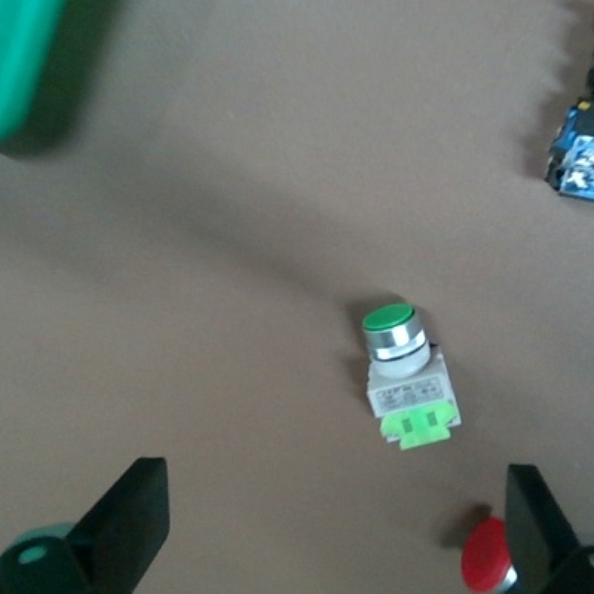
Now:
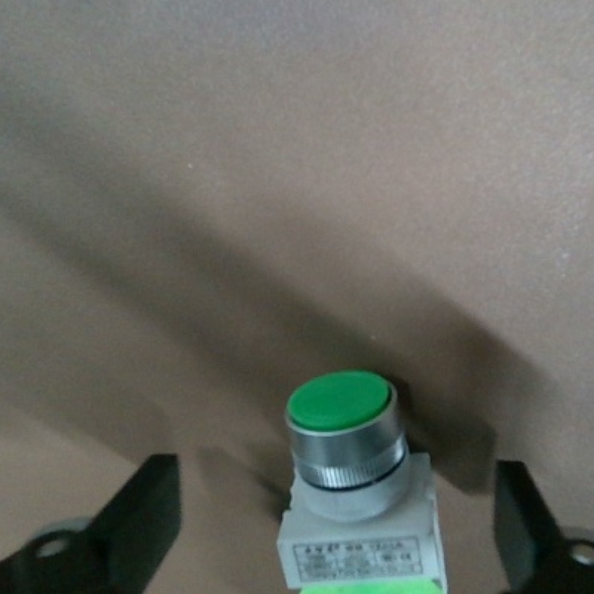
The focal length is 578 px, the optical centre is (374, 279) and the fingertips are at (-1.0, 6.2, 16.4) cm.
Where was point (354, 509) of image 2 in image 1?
[404, 369]
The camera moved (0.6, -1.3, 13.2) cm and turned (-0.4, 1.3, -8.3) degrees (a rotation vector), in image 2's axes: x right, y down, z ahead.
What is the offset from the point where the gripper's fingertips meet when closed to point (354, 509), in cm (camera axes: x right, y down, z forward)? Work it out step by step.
In image 1: (404, 369)
Lens distortion: small
Without the rotation = (404, 369) rotated by (0.4, -1.3, 8.3) degrees = (378, 367)
Disparity in y = 367 − 509 = -142 px
Pixels from centre = 367 − 279 = 88 px
Depth = (focal length × move down − pixels from centre × move ahead) / disparity = (578 × (-1.3) − 88 × 13.2) / (-142) = (-751.4 − 1161.6) / (-142) = -1913 / (-142) = 13.5 cm
Right of the camera = (x − centre x) × depth / focal length = (354 − 374) × 13.5 / 578 = -0.5 cm
Down from the camera = (y − centre y) × depth / focal length = (509 − 279) × 13.5 / 578 = 5.4 cm
Offset = (right, down, depth) − fingertips = (-0.5, 5.4, 13.5) − (-1.0, 6.2, 16.4) = (0.5, -0.8, -2.9) cm
Between the fingers? maybe
